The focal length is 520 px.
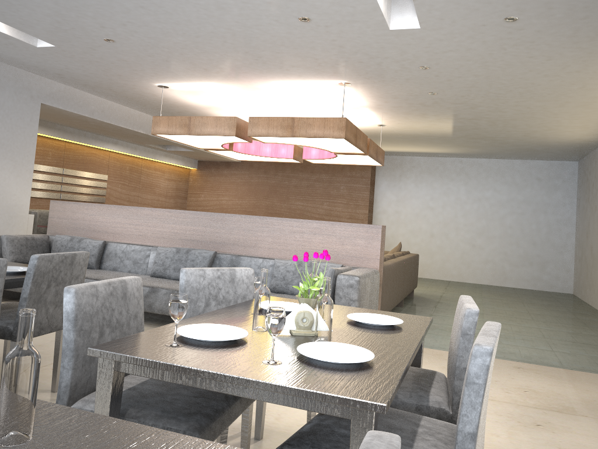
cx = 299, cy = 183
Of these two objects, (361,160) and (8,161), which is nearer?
(8,161)

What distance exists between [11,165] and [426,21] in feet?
16.0

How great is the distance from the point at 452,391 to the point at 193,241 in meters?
3.86

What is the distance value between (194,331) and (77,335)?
334 millimetres

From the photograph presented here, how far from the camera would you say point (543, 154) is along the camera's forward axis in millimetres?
9337

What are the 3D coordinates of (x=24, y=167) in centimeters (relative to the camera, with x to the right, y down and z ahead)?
(-326, -19, 612)

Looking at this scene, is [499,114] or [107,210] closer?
[107,210]

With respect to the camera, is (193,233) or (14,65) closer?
(193,233)

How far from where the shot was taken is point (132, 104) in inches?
299

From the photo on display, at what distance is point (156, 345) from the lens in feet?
4.64

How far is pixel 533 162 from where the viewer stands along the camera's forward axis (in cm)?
1010

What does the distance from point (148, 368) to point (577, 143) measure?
27.1 feet

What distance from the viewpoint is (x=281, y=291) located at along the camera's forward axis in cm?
451

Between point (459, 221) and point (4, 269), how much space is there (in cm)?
949

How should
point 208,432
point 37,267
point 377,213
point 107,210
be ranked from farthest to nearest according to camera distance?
point 377,213
point 107,210
point 37,267
point 208,432

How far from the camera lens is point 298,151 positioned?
795 cm

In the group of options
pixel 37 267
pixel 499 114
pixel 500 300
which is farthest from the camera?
pixel 500 300

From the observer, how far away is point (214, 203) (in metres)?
11.7

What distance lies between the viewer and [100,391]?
4.40ft

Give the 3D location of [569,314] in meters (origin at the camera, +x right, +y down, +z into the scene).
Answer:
(3.64, 1.77, 6.96)

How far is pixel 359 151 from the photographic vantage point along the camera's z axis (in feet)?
21.1

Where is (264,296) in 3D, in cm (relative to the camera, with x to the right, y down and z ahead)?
(-11, 37, 169)

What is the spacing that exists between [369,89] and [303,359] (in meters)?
4.67
